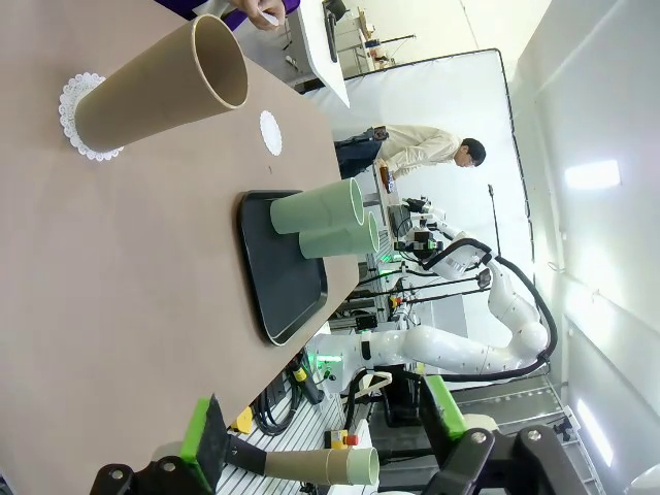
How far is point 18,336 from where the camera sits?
0.20 m

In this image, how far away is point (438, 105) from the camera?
10.972 feet

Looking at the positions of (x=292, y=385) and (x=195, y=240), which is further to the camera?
(x=292, y=385)

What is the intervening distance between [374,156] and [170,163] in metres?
2.32

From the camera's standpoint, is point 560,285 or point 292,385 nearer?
point 292,385

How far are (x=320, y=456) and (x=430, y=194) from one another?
3127 mm

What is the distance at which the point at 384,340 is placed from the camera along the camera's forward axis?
1.10 metres

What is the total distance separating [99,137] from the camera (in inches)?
11.15

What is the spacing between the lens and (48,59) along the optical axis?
24.2cm

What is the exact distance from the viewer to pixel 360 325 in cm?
277.6

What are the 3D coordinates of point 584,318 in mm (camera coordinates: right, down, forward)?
(2571, 635, 3052)

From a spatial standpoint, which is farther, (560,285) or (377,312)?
(560,285)

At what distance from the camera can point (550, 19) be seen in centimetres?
242.6

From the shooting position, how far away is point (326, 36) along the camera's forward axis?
5.084 feet

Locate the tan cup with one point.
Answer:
(154, 89)

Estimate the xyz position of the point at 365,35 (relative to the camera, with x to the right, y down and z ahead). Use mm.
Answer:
(490, -2615, 3945)

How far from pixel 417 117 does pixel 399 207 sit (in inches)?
52.32

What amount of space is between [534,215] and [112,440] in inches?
161.83
